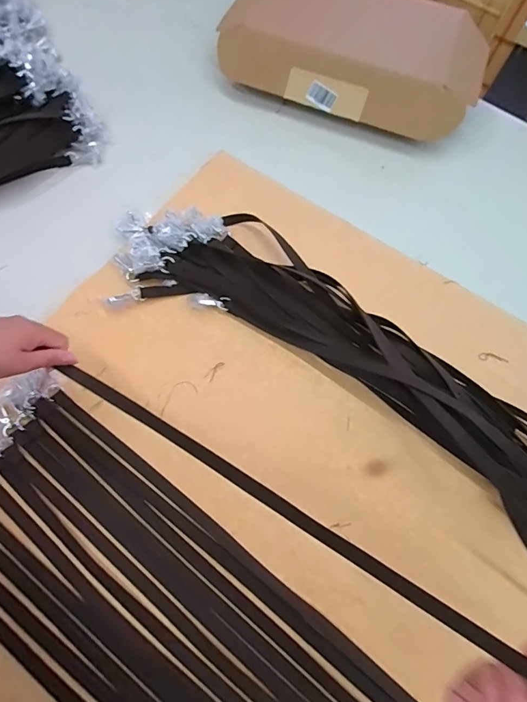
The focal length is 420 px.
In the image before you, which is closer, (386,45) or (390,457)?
(390,457)

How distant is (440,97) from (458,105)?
0.03 meters

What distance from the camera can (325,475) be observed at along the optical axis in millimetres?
530

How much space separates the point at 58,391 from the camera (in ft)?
1.74

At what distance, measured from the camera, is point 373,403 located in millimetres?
570

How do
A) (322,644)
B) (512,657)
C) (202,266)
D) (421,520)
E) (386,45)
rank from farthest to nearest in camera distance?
(386,45) → (202,266) → (421,520) → (322,644) → (512,657)

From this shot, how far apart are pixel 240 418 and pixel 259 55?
0.62m

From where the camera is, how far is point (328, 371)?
577 mm

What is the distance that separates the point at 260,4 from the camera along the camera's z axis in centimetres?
78.4

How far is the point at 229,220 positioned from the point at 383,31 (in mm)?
518

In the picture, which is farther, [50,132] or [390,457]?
[50,132]

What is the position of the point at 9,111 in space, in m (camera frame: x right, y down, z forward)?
(-0.390, -0.369, 0.621)

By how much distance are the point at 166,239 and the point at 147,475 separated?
1.088 feet

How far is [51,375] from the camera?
0.53 m

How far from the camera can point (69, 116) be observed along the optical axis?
65.8 cm

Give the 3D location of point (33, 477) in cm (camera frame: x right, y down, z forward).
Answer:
(-28.1, 15.5, 49.8)

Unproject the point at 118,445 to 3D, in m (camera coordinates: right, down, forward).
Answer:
(-0.185, 0.120, 0.525)

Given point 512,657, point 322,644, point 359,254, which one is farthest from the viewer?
point 359,254

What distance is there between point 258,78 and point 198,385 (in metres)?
0.56

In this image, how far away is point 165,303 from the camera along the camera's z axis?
0.60m

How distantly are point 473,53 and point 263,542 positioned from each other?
0.93 meters

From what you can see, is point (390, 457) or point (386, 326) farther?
point (386, 326)

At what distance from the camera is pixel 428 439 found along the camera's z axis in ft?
1.86
